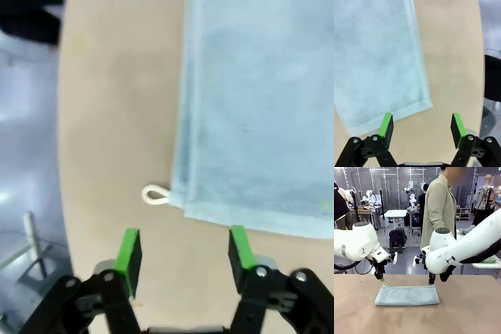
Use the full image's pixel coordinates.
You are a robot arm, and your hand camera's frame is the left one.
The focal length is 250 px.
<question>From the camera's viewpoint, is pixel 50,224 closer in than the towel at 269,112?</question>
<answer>Nope.</answer>
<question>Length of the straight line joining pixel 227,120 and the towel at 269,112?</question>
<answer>The distance of pixel 227,120 from the towel at 269,112 is about 4 cm.</answer>
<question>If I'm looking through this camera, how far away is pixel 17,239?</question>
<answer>Relative to the camera, pixel 17,239 sits at a depth of 182 cm.</answer>
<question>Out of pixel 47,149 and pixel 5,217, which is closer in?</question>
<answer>Of pixel 47,149 and pixel 5,217, the one in front from the camera's view is pixel 47,149.</answer>
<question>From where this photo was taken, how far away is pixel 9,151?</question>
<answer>The z-distance from the camera to pixel 9,151 is 159 cm.</answer>
